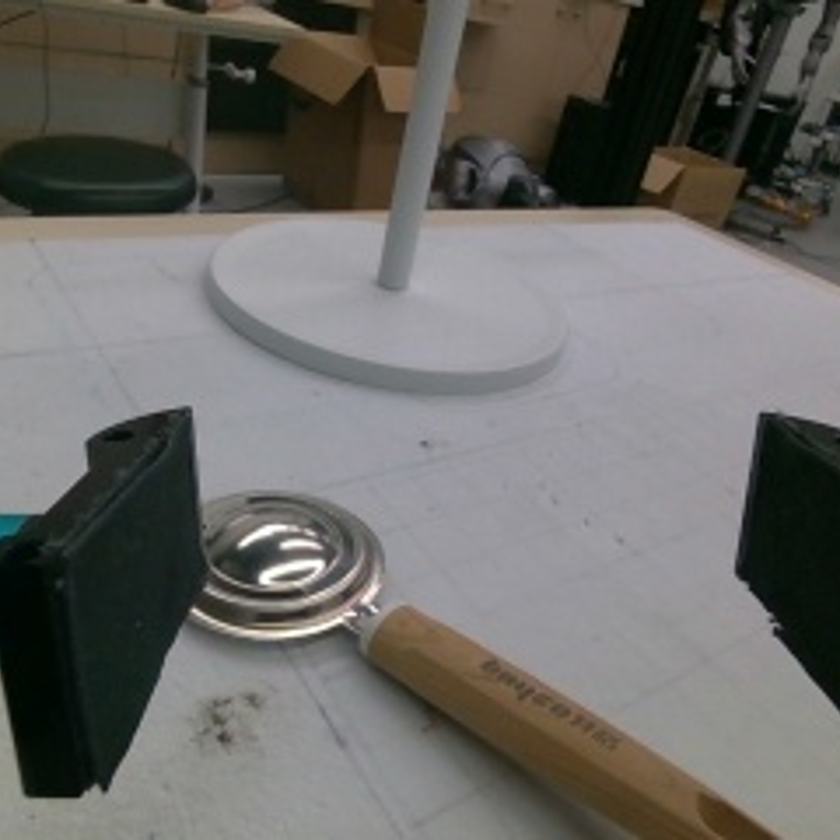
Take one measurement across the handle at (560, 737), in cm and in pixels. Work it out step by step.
Physical size ≈ 2.0 cm
Edges: (536, 775), (580, 708)
Size in pixels = sqrt((580 - 536)^2 + (775 - 708)^2) = 80 px
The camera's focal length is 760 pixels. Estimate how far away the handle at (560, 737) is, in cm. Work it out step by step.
Distance from the camera = focal length * physical size / size in pixels = 760 * 2.0 / 80 = 19.0 cm
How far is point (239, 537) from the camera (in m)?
0.254
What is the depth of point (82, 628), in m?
0.068
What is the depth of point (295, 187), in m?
2.690
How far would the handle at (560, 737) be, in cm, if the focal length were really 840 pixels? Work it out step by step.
Distance from the camera = focal length * physical size / size in pixels = 840 * 2.0 / 80 = 21.0 cm
